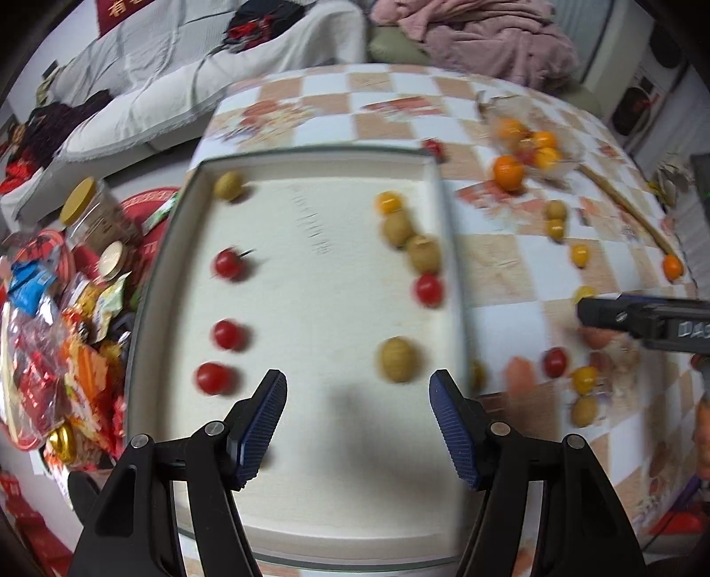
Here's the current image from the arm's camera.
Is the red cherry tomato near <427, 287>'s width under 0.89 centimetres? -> no
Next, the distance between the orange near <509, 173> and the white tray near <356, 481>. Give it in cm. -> 27.8
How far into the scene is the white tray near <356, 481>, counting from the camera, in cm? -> 14.1
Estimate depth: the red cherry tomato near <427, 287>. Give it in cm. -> 16.8
